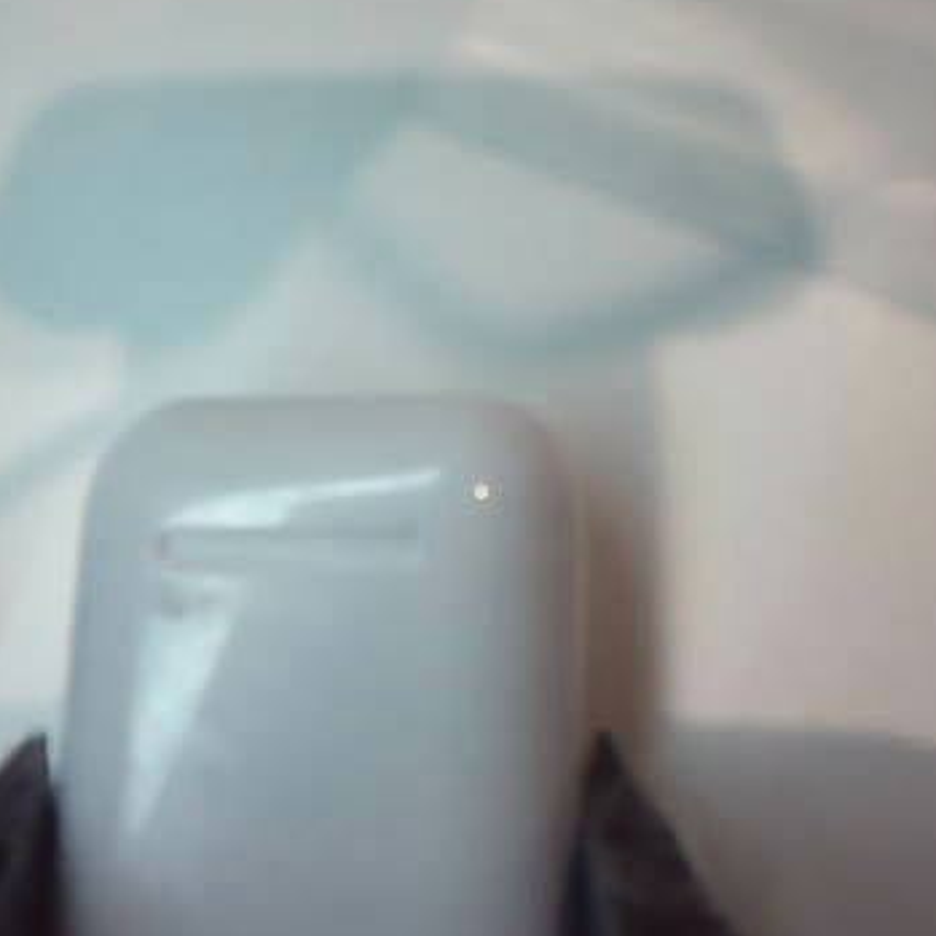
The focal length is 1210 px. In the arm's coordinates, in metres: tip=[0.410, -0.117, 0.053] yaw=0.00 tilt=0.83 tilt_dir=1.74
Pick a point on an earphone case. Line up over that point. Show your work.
Earphone case: at (317, 669)
Where the gripper would land: (322, 793)
Offset right in the picture: about 0.001 m
Offset up in the picture: about 0.009 m
Picture right, in the arm's axes = (cos(yaw), sin(yaw)) = (cos(0.00), sin(0.00)) = (1.000, 0.000)
Picture up, in the arm's axes = (-sin(yaw), cos(yaw)) = (0.000, 1.000)
Move = offset right * picture right + offset up * picture up = 0.001 * (1.000, 0.000) + 0.009 * (0.000, 1.000) = (0.001, 0.009) m
Goal = tip + move = (0.410, -0.117) + (0.001, 0.009) = (0.411, -0.108) m
Distance to move = sqrt(0.001^2 + 0.009^2) = 0.009 m
Lined up already (within 0.02 m)? 0.009 < 0.02, so yes
